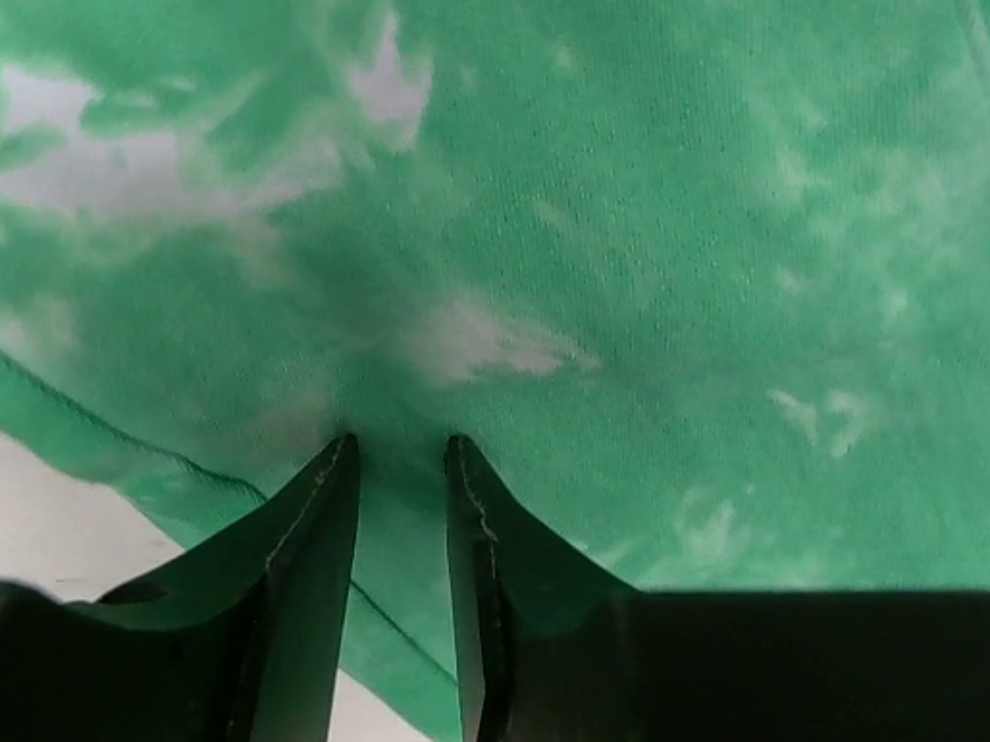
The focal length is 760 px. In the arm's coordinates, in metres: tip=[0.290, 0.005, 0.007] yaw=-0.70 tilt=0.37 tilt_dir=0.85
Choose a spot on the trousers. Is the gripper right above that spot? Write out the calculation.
Trousers: pixel (588, 151)
Going straight down, the gripper lands at: (403, 437)
Offset right in the image ≈ 0.033 m
Offset up in the image ≈ 0.058 m
Image right, in the arm's axes = (cos(yaw), sin(yaw)) = (cos(-0.70), sin(-0.70)) = (0.765, -0.644)
Image up, in the arm's axes = (-sin(yaw), cos(yaw)) = (0.644, 0.765)
Move = offset right × image right + offset up × image up = 0.033 × (0.765, -0.644) + 0.058 × (0.644, 0.765) = (0.063, 0.023) m
New position = tip + move = (0.290, 0.005) + (0.063, 0.023) = (0.353, 0.028) m
Length of the move = √(0.063² + 0.023²) = 0.067 m
Lined up (within 0.02 m)? 0.067 ≥ 0.02, so no
